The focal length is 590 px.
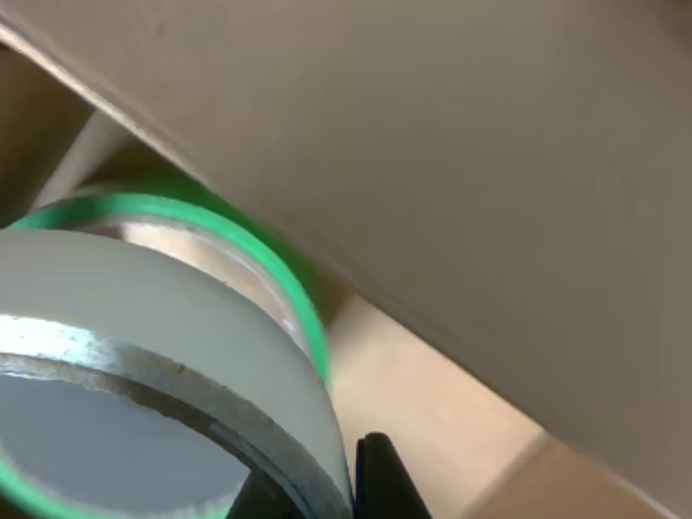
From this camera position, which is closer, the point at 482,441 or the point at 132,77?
the point at 132,77

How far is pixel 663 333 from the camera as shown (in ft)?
0.353

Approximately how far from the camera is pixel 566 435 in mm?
90

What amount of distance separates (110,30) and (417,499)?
0.227 ft

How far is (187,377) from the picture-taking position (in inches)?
2.44

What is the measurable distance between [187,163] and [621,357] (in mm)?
77

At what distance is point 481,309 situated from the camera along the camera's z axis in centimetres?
8.9

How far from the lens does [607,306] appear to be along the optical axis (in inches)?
4.04

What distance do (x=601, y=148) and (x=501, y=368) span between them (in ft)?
0.174

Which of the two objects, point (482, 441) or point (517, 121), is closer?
point (517, 121)

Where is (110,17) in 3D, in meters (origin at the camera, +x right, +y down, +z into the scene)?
(-0.030, -0.031, 0.075)

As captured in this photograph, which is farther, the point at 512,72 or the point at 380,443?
the point at 512,72

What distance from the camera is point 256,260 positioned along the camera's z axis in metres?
0.121

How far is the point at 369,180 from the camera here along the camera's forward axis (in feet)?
0.285

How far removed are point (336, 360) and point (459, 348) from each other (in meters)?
0.108

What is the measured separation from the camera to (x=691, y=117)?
5.31 inches

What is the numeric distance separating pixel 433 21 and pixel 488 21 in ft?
0.044

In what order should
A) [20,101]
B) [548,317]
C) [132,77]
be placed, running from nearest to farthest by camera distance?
[132,77]
[548,317]
[20,101]

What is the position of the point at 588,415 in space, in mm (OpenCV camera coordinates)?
(38, 25, 93)

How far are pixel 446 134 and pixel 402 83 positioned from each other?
0.036 feet

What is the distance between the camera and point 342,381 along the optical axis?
192mm

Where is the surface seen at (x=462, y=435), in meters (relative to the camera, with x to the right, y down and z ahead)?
(0.040, 0.061, 0.204)

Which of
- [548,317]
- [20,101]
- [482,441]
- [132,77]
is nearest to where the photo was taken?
[132,77]
